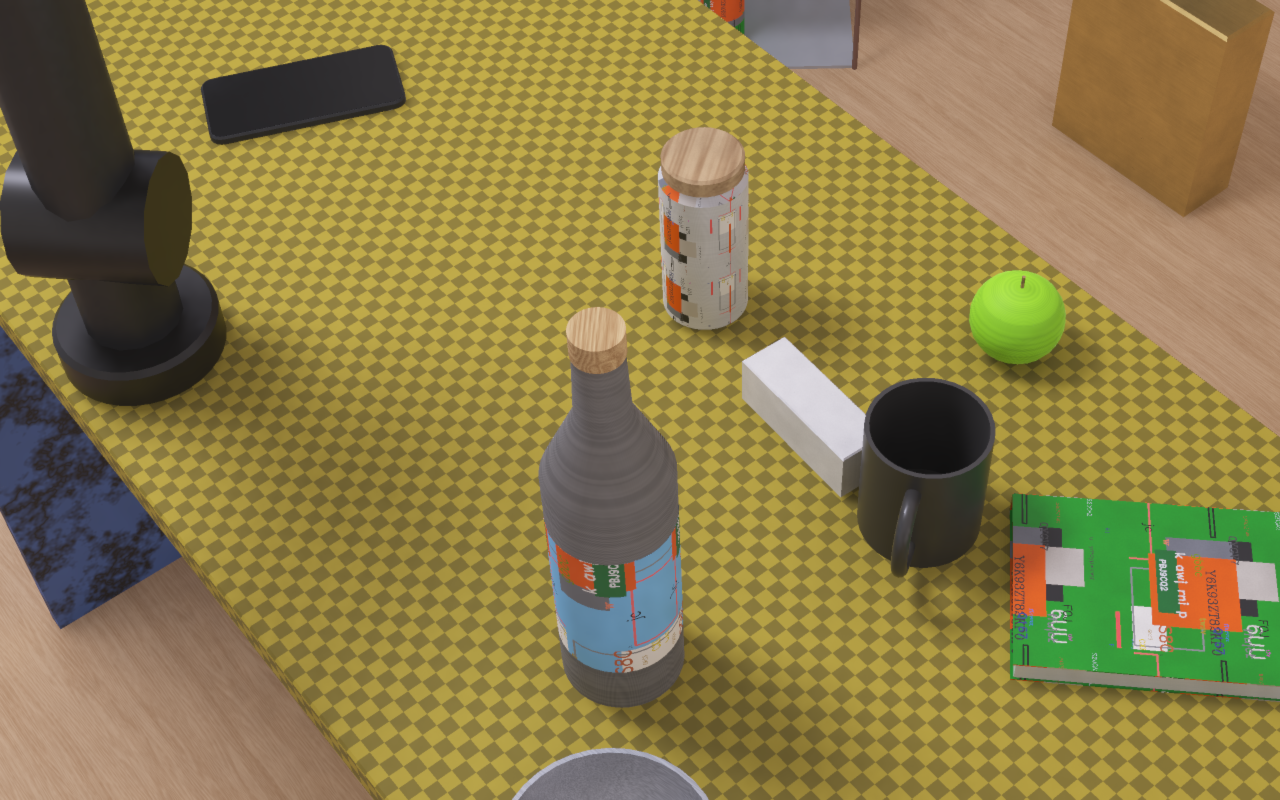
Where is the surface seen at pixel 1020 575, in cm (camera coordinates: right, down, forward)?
(23.7, 10.9, 119.6)

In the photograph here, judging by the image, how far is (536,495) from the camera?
4.178ft

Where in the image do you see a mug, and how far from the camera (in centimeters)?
(929,445), 125.0 centimeters

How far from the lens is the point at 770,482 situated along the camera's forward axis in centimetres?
127.3

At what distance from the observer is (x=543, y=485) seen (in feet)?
3.411

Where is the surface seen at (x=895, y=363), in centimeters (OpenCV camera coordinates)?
(17.8, -2.5, 133.5)

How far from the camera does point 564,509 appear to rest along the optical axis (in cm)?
102.8

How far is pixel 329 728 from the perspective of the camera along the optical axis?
1.167m

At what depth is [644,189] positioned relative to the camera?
1457 mm

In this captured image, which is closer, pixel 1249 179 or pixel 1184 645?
pixel 1184 645

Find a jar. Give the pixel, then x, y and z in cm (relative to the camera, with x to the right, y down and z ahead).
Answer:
[704, 227], at (4.3, -11.5, 127.7)

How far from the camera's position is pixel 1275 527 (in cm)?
121.2

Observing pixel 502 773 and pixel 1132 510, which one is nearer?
pixel 502 773

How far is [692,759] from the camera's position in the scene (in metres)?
1.142

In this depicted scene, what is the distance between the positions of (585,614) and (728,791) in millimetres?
139

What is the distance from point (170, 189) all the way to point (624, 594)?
0.434 m

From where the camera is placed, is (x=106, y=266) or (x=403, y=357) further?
(x=403, y=357)

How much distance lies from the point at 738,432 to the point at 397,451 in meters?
0.232

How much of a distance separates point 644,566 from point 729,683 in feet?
0.491
